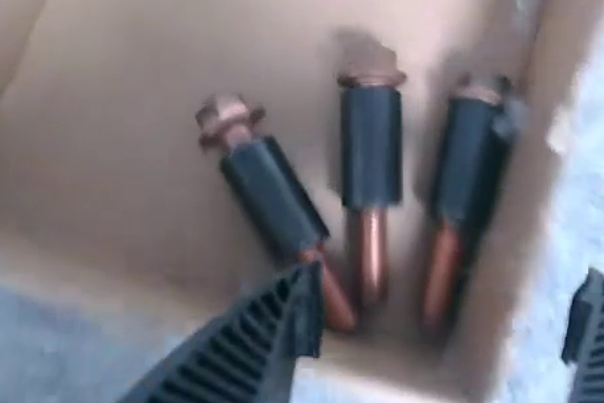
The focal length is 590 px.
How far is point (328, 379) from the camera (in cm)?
12.8
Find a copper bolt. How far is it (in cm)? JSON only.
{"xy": [448, 243], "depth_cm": 17.1}
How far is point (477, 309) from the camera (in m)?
0.15
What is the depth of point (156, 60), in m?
0.18
